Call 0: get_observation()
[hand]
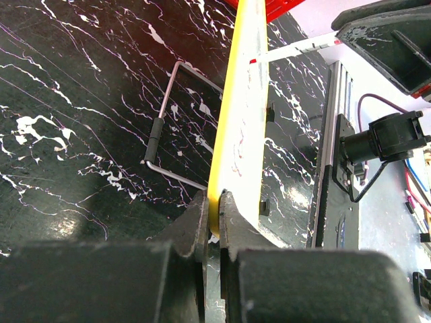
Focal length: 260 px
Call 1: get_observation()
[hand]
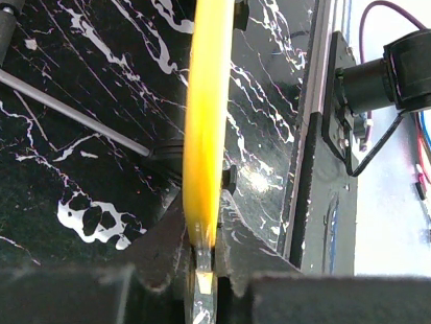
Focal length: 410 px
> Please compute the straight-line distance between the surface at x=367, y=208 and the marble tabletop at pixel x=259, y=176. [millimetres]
Approx. 263 millimetres
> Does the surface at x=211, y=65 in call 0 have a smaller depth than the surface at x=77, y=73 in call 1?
No
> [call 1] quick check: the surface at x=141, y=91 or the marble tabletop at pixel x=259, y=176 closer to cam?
The surface at x=141, y=91
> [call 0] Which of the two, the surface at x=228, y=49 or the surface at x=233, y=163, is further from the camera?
The surface at x=228, y=49
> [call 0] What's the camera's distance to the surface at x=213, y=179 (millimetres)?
Approx. 132 millimetres
